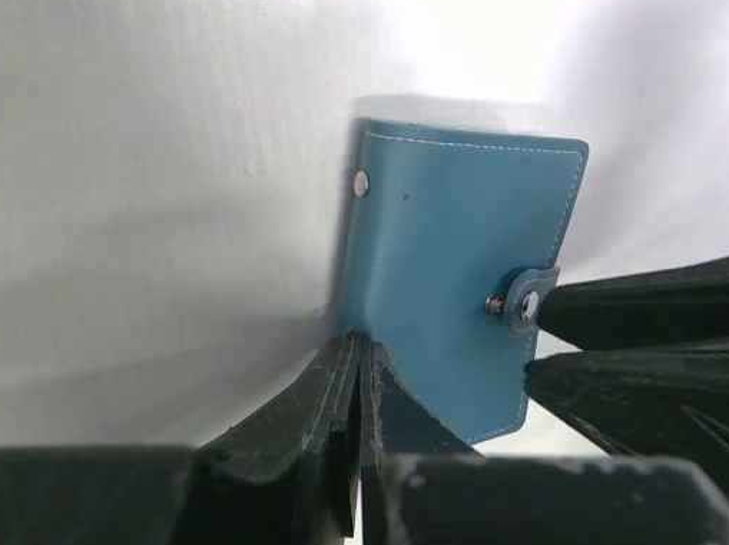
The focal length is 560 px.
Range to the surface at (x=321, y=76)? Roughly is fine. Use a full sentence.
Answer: Along the camera's viewing axis, the surface at (x=321, y=76) is 13cm out.
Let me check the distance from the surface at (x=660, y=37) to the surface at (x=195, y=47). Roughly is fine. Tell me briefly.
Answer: Straight-line distance, the surface at (x=660, y=37) to the surface at (x=195, y=47): 19cm.
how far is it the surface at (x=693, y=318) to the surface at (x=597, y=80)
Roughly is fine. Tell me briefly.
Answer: Straight-line distance, the surface at (x=693, y=318) to the surface at (x=597, y=80): 10cm.
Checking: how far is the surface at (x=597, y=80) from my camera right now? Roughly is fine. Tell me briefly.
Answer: The surface at (x=597, y=80) sits 20cm from the camera.
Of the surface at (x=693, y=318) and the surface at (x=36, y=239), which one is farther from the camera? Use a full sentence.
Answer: Of the surface at (x=36, y=239) and the surface at (x=693, y=318), the more remote from the camera is the surface at (x=693, y=318).
